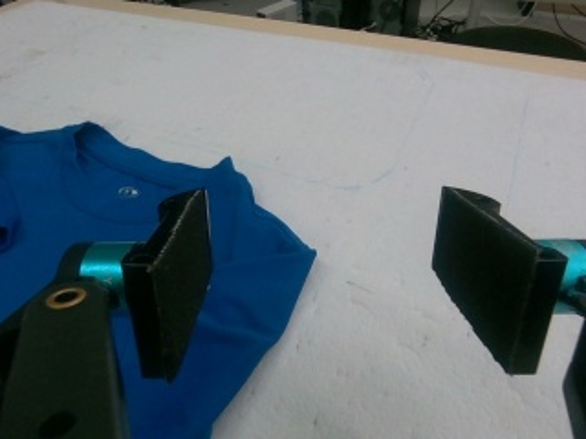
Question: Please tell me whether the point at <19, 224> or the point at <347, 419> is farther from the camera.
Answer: The point at <19, 224> is the farther one.

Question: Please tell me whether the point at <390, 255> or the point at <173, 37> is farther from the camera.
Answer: The point at <173, 37> is the farther one.

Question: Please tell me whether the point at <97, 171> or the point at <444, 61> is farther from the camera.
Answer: The point at <444, 61> is the farther one.

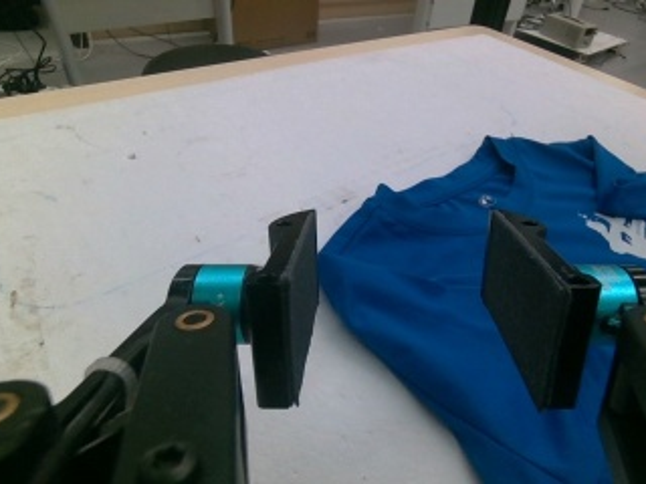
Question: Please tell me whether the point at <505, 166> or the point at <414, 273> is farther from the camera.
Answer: The point at <505, 166> is the farther one.

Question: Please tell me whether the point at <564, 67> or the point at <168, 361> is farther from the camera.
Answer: The point at <564, 67> is the farther one.

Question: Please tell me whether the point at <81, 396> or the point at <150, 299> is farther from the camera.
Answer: The point at <150, 299> is the farther one.

